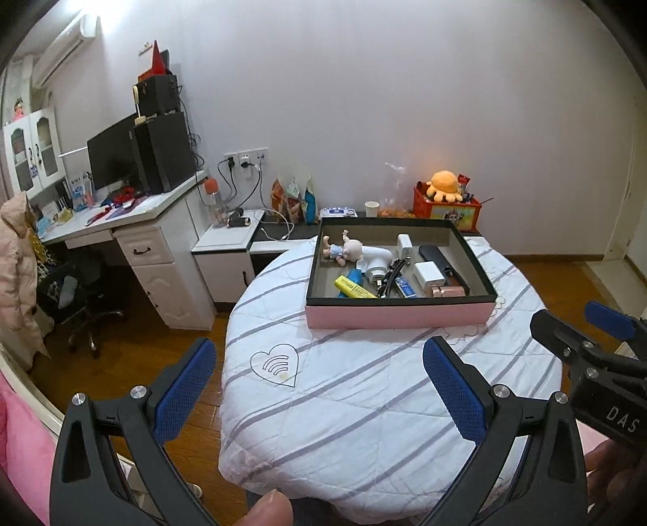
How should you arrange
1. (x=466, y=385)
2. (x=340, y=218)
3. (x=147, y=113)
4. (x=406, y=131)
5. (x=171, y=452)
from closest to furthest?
(x=466, y=385), (x=340, y=218), (x=171, y=452), (x=147, y=113), (x=406, y=131)

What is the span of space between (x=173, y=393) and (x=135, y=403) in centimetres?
1.5

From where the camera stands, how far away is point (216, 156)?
121.6 cm

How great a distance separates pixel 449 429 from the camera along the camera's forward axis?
208 millimetres

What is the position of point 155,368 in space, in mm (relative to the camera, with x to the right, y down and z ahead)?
(-876, 555, 1060)

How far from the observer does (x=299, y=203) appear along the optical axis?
1233mm

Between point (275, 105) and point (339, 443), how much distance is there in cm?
131.3

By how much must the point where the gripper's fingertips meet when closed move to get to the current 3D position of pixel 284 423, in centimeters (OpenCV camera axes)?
(-3.8, 14.3, 11.0)

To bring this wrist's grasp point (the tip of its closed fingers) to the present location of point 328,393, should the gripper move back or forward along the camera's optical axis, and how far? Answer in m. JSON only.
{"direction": "forward", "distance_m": 0.140}

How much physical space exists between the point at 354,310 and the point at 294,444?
186 mm

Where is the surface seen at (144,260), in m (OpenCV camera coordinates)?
(-0.805, -0.026, 0.958)

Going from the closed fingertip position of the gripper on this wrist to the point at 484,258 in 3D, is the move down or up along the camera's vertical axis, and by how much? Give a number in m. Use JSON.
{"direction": "up", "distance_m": 0.052}

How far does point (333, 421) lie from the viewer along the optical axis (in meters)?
0.239

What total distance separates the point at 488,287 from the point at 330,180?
109.2 centimetres

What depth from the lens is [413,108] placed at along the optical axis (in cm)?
100.5

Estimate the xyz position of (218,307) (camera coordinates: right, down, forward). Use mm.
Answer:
(-577, 238, 1361)

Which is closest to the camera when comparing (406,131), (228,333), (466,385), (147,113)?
(466,385)

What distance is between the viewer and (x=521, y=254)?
1465 mm

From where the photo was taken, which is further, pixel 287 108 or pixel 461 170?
pixel 461 170

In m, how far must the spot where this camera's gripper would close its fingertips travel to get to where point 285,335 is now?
0.230

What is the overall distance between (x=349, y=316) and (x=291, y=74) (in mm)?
1183

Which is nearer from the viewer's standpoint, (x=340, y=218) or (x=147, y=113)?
(x=340, y=218)

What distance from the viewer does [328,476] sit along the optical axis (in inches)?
7.39

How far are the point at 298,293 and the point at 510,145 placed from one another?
5.023 feet

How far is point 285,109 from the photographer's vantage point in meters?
1.059

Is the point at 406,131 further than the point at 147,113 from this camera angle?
Yes

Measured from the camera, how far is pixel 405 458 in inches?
7.57
